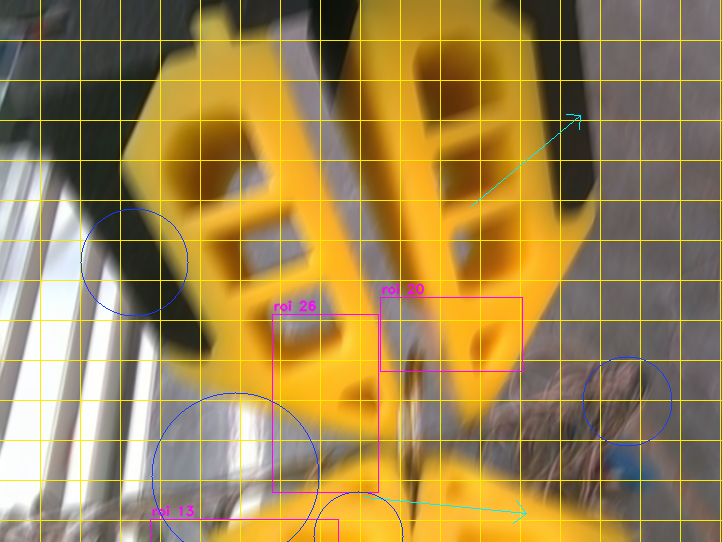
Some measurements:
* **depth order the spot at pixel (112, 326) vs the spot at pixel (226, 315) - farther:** The spot at pixel (112, 326)
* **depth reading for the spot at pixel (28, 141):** 34.4 cm
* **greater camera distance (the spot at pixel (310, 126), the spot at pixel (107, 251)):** The spot at pixel (310, 126)
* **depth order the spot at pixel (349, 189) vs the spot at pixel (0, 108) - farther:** The spot at pixel (0, 108)
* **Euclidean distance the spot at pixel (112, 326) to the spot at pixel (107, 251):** 22.5 cm
